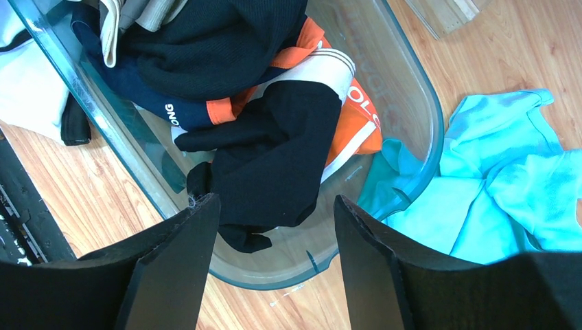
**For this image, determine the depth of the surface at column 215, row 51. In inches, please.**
8.4 in

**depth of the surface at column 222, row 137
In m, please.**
0.234 m

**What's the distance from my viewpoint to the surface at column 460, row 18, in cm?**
30.9 cm

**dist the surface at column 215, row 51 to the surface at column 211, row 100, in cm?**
3.5 cm

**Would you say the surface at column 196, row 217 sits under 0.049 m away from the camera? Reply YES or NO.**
NO

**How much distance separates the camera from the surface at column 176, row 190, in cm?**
24.0 cm

